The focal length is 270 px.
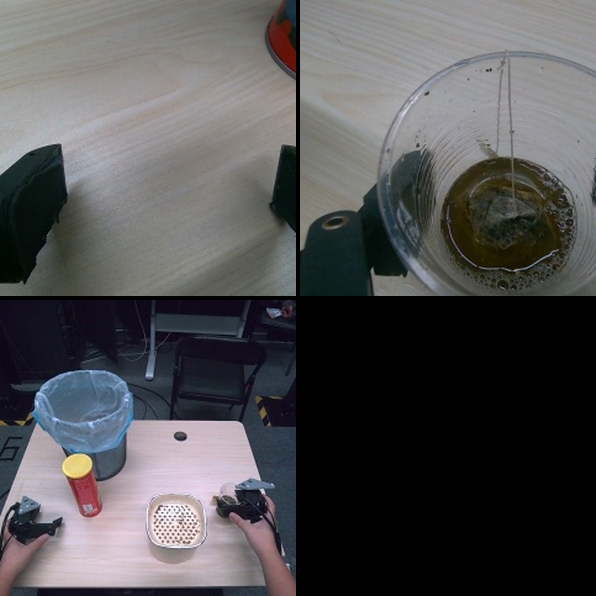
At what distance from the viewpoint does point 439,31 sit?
23.7 cm

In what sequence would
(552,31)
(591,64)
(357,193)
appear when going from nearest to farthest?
(357,193)
(591,64)
(552,31)

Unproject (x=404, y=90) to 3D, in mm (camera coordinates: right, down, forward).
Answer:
(-31, -42, 206)

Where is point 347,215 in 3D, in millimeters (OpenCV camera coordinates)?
(-24, 16, 69)

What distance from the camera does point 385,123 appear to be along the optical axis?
0.192 meters

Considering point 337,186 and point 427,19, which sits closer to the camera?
point 337,186

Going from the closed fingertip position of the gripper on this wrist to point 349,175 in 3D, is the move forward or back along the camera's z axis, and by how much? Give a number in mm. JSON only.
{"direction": "forward", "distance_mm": 65}

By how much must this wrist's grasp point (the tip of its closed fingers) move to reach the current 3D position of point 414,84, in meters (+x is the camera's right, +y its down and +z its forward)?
(-0.051, -0.054, 0.098)

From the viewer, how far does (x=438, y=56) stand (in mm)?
221

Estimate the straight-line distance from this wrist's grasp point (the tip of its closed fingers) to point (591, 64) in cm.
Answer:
14.6

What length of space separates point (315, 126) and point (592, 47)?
0.222 metres

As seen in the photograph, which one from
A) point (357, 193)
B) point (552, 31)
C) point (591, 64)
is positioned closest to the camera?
point (357, 193)

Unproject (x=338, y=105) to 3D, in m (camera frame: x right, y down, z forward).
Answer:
(-0.076, -0.030, 0.205)

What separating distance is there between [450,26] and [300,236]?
0.193 metres

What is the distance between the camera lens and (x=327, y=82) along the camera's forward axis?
218 mm

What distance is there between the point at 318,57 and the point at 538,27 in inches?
7.37

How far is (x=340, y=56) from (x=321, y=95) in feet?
0.138

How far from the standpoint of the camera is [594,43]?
212 millimetres

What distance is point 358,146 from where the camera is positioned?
0.185 meters

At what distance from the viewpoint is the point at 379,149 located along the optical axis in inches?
7.15

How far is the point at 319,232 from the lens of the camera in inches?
2.51

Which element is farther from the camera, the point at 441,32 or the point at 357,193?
the point at 441,32

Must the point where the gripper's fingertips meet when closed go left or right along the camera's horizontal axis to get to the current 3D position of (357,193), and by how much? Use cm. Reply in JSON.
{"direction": "left", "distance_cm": 7.9}

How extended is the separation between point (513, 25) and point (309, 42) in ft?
0.576

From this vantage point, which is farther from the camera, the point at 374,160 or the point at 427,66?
the point at 427,66

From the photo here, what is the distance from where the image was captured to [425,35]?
23.6 cm
